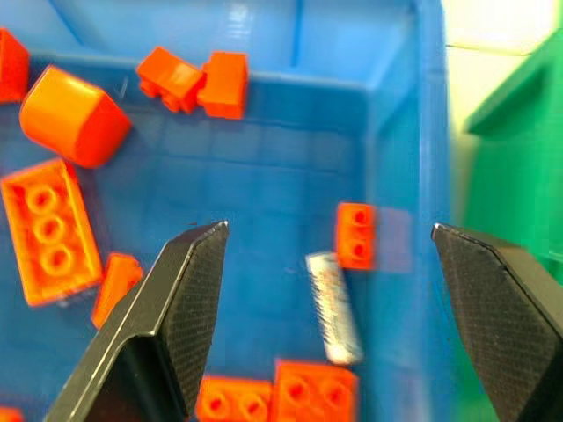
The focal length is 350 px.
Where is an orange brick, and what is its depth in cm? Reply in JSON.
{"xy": [57, 257], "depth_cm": 16.5}
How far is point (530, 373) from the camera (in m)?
0.06
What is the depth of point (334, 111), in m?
0.20
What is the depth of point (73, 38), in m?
0.18
